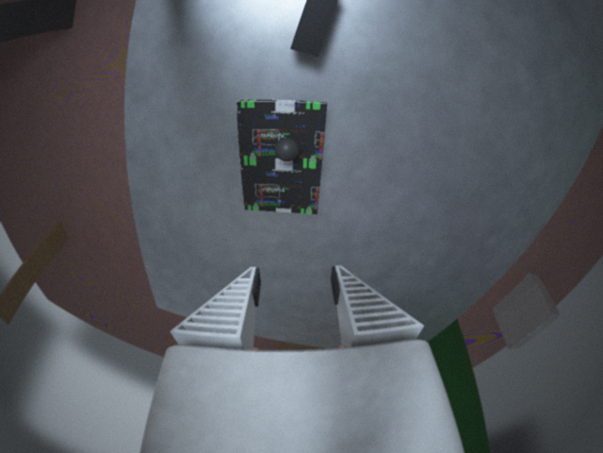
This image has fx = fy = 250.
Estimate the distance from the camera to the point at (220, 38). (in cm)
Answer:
32.7 cm
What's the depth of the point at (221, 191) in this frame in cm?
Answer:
52.4 cm
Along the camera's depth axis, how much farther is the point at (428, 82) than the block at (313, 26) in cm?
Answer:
7.3 cm
